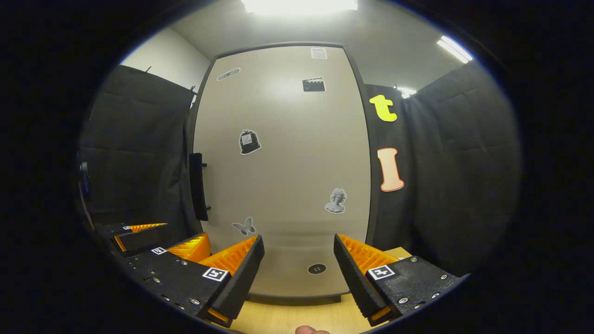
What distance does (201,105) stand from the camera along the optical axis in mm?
265

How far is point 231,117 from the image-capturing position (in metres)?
0.262

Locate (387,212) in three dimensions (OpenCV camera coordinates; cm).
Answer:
(57.4, 30.4, 78.8)

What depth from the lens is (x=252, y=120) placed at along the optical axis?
25.9cm

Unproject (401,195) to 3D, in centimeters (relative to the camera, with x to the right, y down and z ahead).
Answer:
(66.1, 17.6, 76.6)

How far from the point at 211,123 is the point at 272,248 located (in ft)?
1.068

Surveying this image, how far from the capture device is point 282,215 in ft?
0.854

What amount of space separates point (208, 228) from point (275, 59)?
0.476 meters

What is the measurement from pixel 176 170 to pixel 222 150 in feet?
2.946

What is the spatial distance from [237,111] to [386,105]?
998 millimetres

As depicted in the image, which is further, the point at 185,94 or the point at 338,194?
the point at 185,94

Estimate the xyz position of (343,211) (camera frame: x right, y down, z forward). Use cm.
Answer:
(8.2, 8.5, 25.2)

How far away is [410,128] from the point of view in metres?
0.772

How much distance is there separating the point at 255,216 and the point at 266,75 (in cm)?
33.7

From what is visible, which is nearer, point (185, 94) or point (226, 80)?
point (226, 80)

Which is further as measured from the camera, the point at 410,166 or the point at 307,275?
the point at 410,166

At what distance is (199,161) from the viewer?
9.01 inches

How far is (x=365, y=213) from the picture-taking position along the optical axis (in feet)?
0.811

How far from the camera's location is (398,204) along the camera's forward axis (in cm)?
76.9

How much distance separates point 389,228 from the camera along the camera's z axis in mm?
783

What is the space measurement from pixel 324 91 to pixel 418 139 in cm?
89.1
